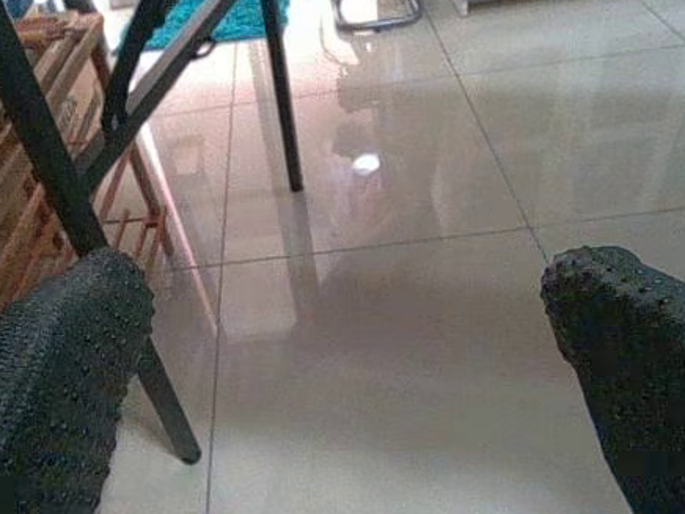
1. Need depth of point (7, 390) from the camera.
63 mm
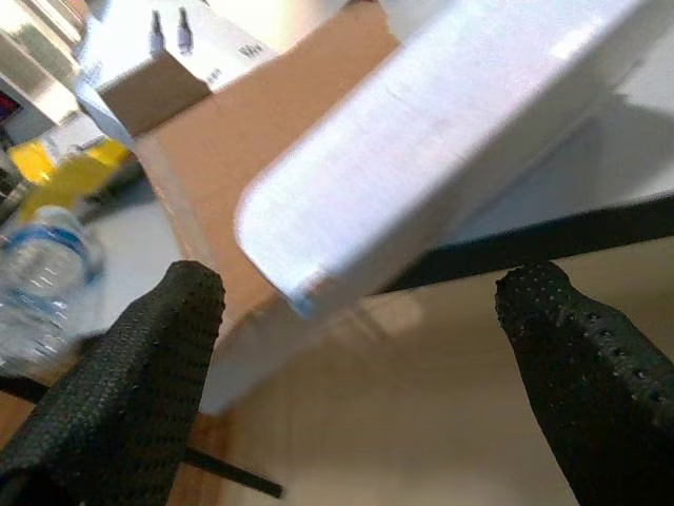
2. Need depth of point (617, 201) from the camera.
88 mm
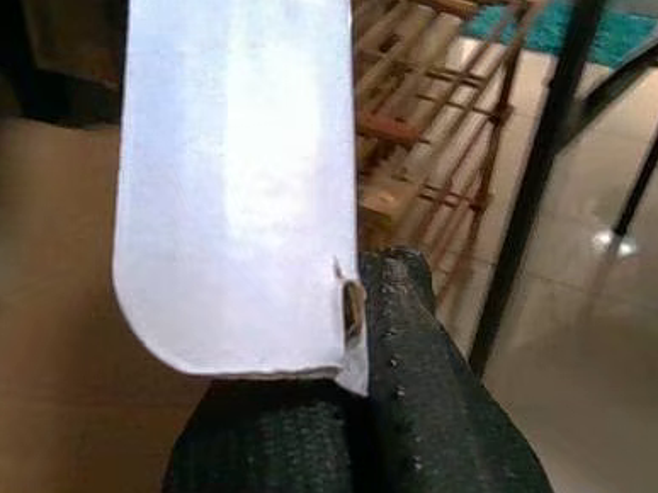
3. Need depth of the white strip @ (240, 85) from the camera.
73 mm
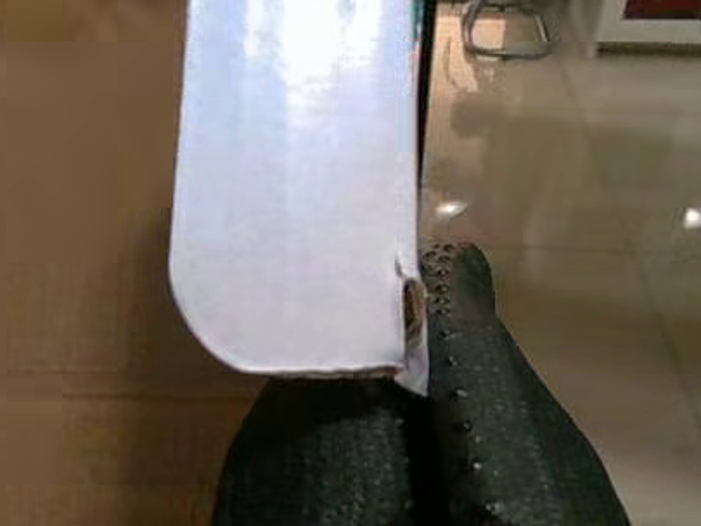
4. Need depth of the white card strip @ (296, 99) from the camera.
64 mm
